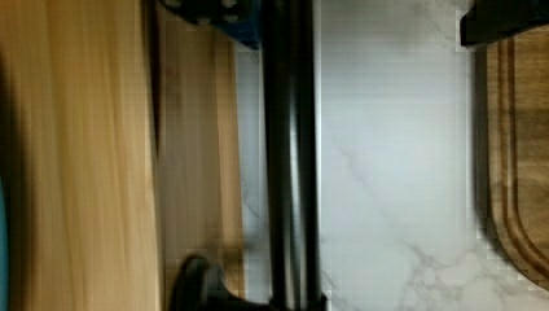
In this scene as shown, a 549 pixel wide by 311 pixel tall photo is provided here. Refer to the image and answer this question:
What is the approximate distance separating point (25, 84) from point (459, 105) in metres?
0.214

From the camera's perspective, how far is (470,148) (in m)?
0.235

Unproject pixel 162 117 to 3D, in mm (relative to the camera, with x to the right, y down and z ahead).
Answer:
(-43, -12, 147)

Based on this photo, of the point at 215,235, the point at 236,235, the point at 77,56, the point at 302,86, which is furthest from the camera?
the point at 236,235

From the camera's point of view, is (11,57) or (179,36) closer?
(11,57)

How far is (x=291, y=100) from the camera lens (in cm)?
15.7

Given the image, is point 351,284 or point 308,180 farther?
point 351,284

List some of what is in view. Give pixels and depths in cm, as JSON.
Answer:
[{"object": "bar", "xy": [291, 154], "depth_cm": 15.8}]

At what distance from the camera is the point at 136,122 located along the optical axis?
12.2 cm

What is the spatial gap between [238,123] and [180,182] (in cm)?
9.0

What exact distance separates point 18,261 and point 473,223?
0.746 feet

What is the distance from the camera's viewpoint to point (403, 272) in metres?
0.246

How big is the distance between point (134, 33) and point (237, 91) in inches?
4.92

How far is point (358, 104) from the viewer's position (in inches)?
9.53

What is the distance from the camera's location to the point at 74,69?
0.405ft

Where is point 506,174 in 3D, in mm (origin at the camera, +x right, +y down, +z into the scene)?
(124, 13, 220)

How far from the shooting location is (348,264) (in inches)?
9.82

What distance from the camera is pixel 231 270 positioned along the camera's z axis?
235 mm
